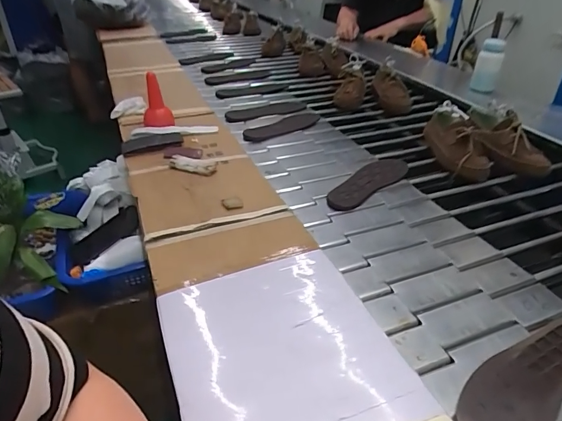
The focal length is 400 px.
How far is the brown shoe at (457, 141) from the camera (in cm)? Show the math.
Opposite edges: (439, 105), (477, 182)
Physical size across the view ≈ 20.6 cm
Size in the image = √((477 − 439)² + (182 − 105)²) = 86 px
Distance from the camera = focal length × physical size ÷ size in the image = 400 × 20.6 ÷ 86 = 95.8 cm
